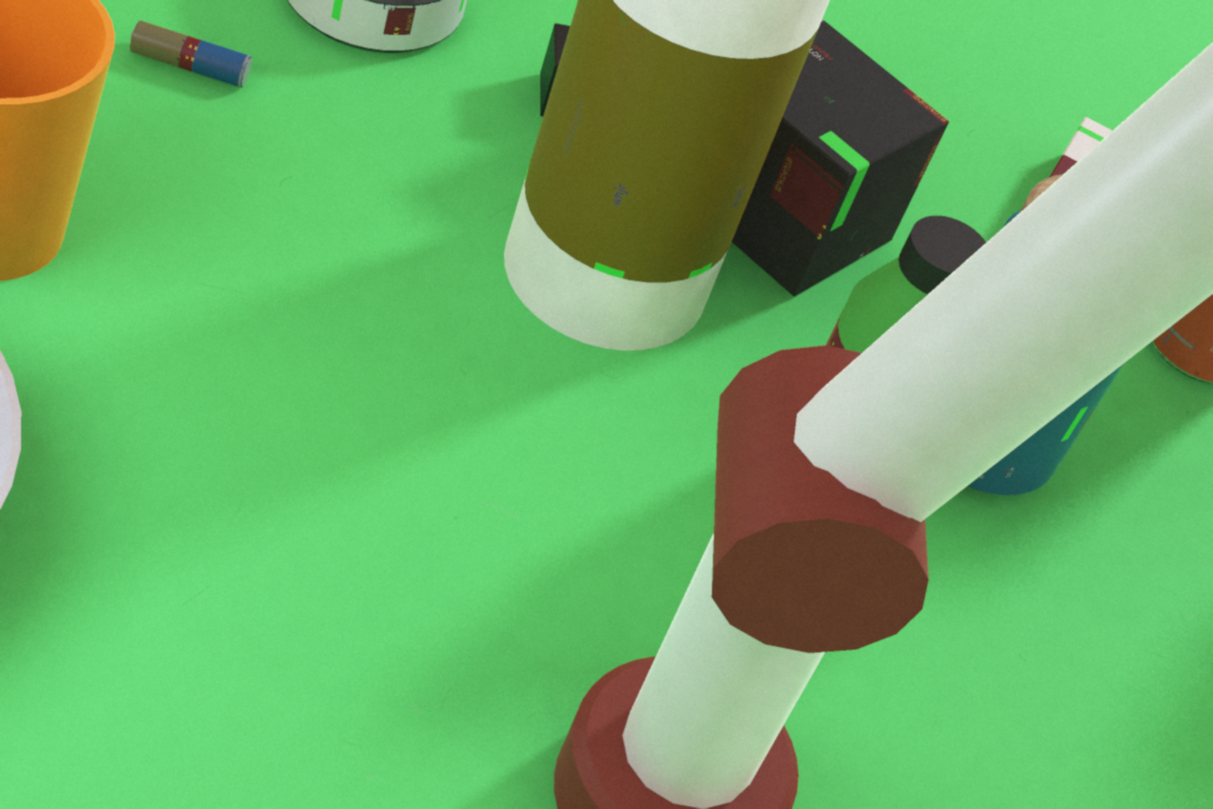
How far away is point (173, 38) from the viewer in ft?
2.89

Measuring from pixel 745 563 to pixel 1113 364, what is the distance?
4.41 inches

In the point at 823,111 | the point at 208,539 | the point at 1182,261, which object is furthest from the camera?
the point at 823,111

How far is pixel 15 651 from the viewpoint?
0.68 meters

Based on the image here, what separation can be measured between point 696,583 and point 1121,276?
0.18 meters

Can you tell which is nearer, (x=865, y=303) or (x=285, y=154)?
(x=865, y=303)

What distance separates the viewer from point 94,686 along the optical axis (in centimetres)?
67.9

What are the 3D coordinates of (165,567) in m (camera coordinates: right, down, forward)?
(-0.153, 0.057, 0.717)

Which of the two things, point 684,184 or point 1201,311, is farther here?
point 1201,311

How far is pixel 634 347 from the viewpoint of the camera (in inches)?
33.21

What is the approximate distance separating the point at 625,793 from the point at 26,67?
14.18 inches

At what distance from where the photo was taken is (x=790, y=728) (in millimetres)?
739

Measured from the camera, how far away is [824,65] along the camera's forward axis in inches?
34.74

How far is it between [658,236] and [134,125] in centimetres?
23.2

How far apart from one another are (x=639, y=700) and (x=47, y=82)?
33.4cm

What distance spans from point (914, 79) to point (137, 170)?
39.1 centimetres

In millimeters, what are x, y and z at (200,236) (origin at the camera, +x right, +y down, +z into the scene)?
(-163, -67, 826)

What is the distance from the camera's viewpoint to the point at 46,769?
65.5 cm

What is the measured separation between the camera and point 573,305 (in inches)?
32.62

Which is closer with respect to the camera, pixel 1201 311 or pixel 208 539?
pixel 208 539

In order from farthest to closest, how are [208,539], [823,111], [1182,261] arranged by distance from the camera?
[823,111] > [208,539] > [1182,261]

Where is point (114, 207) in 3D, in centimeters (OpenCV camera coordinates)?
(-19.7, -7.9, 82.5)

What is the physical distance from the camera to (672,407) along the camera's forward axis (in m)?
0.83
